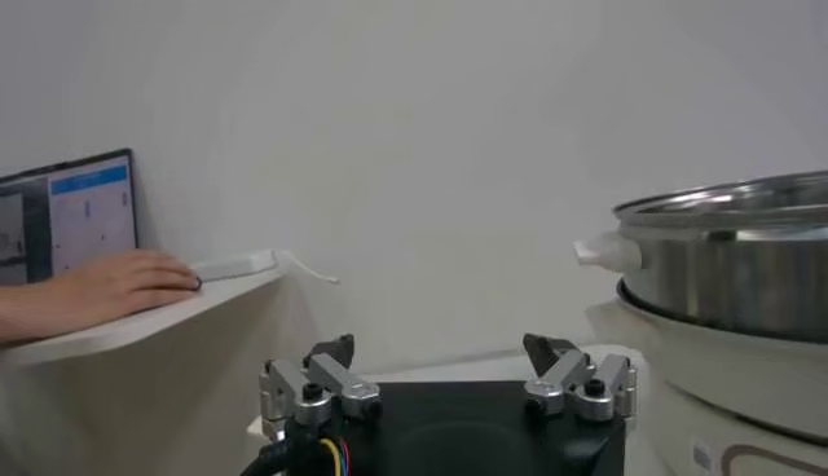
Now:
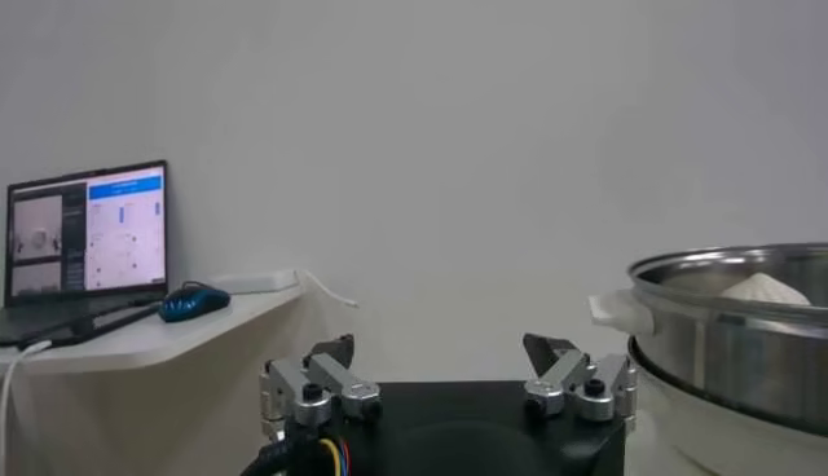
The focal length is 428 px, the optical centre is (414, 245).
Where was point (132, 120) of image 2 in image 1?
[91, 109]
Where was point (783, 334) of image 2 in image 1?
[776, 242]
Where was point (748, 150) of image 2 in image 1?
[727, 94]
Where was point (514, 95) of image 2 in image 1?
[485, 53]
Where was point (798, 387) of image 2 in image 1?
[796, 296]
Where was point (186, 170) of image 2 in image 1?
[152, 157]
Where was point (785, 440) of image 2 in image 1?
[785, 355]
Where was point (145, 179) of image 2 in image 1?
[109, 169]
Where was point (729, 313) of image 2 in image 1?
[718, 229]
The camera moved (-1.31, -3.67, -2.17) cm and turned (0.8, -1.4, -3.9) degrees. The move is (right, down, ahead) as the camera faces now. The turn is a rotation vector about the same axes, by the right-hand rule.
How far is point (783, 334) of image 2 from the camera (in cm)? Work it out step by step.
Same point in image 1: (776, 242)
Lens distortion: small
Corrected for the turn = (776, 242) rotated by (-0.8, 1.4, 3.9) degrees = (794, 273)
Shift in y = 273 - 334 = -61 px
Pixels from centre = 273 - 245 = 28 px
Depth = (focal length * move down - pixels from centre * move ahead) / shift = (428 * (-3.67) - 28 * (-2.17)) / (-61) = (-1570.76 - (-60.76)) / (-61) = -1510 / (-61) = 24.8 cm
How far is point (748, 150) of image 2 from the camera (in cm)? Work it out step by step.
Same point in image 1: (727, 94)
Lens distortion: small
Corrected for the turn = (727, 94) rotated by (-0.8, 1.4, 3.9) degrees = (751, 120)
Shift in y = 120 - 150 = -30 px
Pixels from centre = 120 - 245 = -125 px
Depth = (focal length * move down - pixels from centre * move ahead) / shift = (428 * (-3.67) - (-125) * (-2.17)) / (-30) = (-1570.76 - 271.25) / (-30) = -1842.01 / (-30) = 61.4 cm
